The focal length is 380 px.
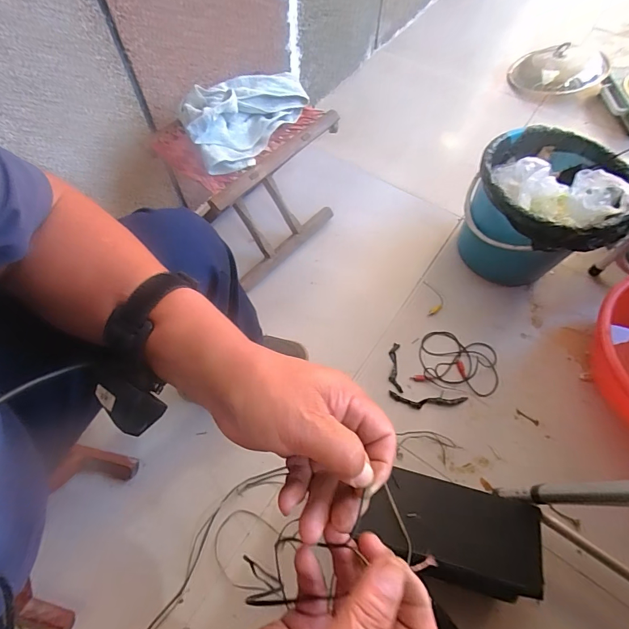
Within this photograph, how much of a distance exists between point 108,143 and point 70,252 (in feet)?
1.817

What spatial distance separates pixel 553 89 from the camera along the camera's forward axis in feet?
3.707

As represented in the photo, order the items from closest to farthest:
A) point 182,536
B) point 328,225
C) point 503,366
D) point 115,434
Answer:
1. point 182,536
2. point 115,434
3. point 503,366
4. point 328,225

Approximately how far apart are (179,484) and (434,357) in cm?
56.8

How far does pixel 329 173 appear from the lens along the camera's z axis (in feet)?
3.458

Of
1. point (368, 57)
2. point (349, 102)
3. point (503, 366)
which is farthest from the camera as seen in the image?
point (349, 102)

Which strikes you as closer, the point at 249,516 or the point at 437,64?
the point at 249,516

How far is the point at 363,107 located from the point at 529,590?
4.805 feet

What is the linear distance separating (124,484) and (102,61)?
755 millimetres

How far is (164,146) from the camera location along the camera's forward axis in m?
0.695

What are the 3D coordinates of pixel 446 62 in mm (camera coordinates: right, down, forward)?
(452, -875, 1291)

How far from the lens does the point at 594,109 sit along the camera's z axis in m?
1.147

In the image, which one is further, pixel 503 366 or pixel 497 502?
pixel 503 366

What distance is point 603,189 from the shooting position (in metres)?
0.694

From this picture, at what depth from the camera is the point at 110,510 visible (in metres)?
0.683

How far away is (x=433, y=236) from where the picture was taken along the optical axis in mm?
971

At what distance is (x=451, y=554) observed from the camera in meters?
0.574

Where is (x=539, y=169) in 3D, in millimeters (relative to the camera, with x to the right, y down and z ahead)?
(413, -272, 714)

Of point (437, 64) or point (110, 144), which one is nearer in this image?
point (110, 144)

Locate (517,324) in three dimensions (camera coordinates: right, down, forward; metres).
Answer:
(0.440, 0.019, 0.858)

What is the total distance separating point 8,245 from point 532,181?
2.643ft

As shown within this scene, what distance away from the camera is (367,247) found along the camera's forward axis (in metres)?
0.951

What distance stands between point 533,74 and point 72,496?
159.1 cm
